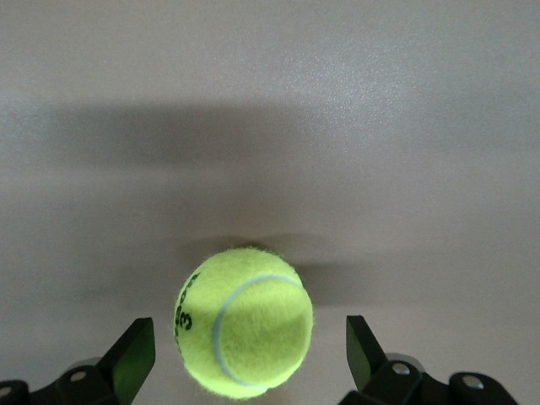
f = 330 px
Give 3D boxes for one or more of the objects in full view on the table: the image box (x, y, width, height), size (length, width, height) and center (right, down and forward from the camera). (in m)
yellow tennis ball: [174, 248, 139, 151]; [0.060, 0.054, 0.060]; [-0.012, 0.050, 0.161] m

